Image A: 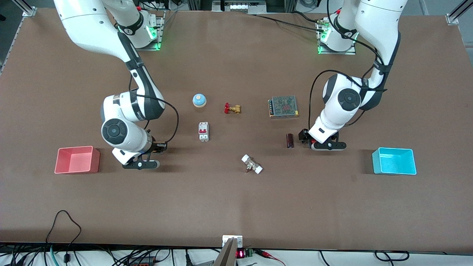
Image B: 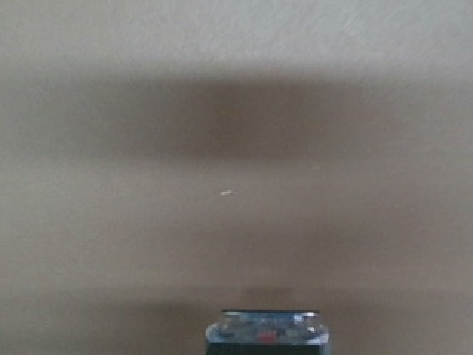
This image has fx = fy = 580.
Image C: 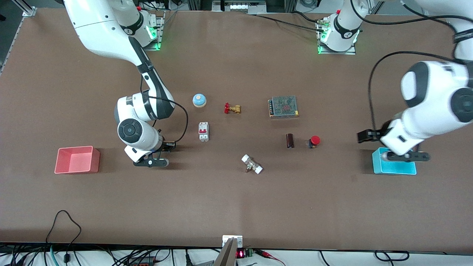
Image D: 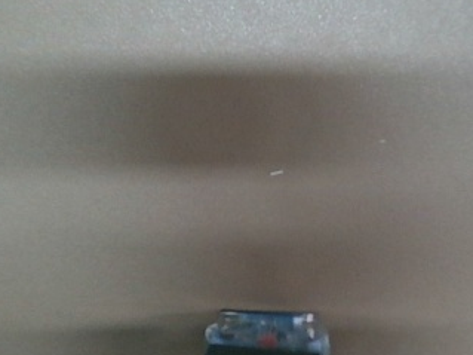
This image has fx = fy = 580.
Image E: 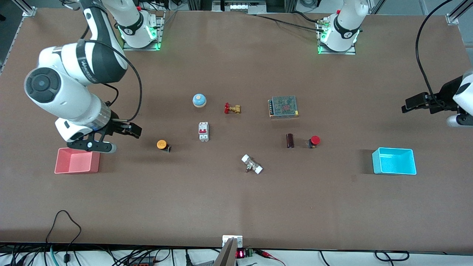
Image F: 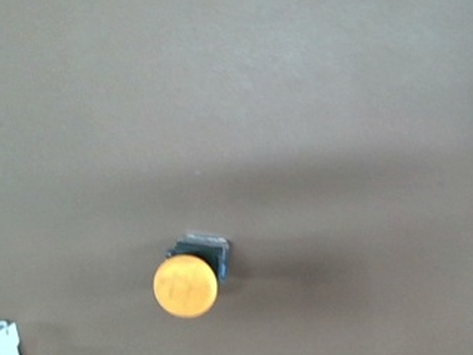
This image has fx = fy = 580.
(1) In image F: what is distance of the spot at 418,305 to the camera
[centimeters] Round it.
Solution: 42
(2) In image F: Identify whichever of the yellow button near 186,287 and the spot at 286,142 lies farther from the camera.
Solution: spot at 286,142
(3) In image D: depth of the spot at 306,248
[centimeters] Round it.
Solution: 18
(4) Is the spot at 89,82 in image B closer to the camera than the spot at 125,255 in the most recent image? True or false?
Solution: true
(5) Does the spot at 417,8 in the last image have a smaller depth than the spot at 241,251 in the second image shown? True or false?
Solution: false
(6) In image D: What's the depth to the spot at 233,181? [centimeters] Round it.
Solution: 18
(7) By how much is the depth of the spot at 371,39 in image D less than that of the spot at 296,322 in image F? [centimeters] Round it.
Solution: 27
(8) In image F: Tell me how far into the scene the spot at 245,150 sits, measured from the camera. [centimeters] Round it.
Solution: 42
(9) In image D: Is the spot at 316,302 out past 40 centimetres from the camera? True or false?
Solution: false
